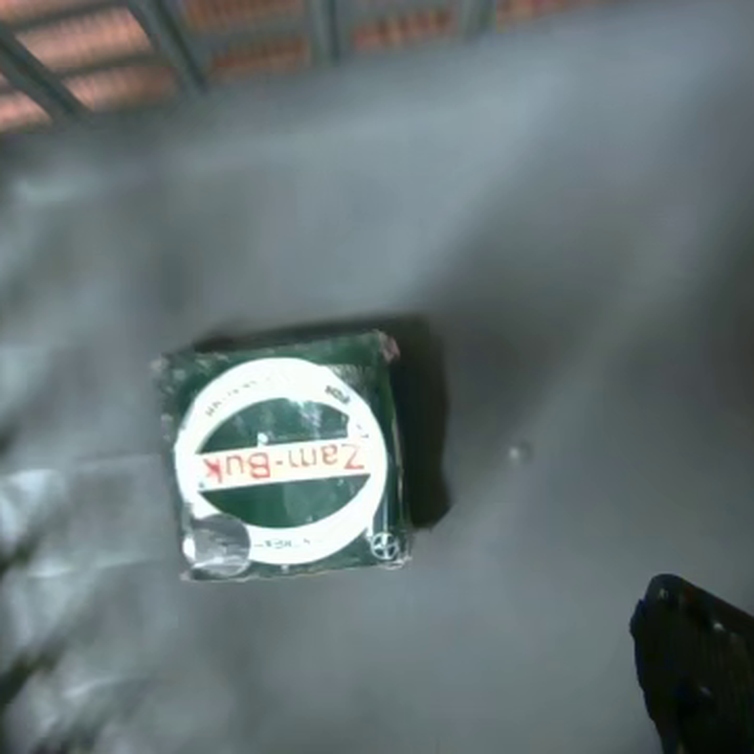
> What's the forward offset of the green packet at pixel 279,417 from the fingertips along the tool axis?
8.5 centimeters.
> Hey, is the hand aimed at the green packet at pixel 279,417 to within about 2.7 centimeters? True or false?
True.
